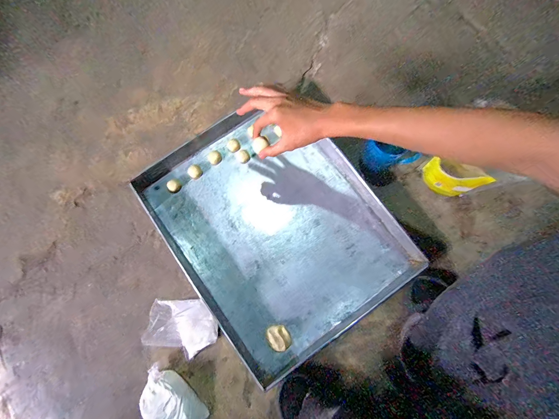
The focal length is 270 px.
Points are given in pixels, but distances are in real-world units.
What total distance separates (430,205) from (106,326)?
0.75 metres

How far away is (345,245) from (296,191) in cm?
16.5

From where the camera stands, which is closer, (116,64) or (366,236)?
(366,236)

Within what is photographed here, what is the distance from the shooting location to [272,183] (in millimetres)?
635

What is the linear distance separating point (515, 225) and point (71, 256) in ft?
3.07

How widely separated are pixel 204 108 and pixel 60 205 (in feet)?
1.30

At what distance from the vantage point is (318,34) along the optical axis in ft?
2.29

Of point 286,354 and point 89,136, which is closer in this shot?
point 286,354

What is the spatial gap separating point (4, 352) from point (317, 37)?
984 millimetres

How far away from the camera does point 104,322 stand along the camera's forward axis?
564mm

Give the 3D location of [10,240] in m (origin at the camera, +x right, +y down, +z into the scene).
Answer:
(-0.586, 0.068, 0.581)

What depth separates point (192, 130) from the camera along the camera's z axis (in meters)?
0.65

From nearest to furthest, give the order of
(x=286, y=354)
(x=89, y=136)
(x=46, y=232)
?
(x=286, y=354) < (x=46, y=232) < (x=89, y=136)

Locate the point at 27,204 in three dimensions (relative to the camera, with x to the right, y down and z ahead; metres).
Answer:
(-0.569, -0.012, 0.606)

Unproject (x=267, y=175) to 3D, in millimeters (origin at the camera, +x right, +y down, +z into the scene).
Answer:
(-28, -79, 639)

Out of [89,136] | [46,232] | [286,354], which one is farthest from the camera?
[89,136]

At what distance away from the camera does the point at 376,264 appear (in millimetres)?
591

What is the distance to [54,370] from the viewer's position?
0.54 meters

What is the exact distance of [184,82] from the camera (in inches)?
27.32

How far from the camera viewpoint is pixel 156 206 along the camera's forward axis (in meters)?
0.60

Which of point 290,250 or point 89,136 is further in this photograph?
point 89,136

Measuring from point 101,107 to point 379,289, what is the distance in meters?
0.78

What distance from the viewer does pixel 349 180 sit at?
625mm
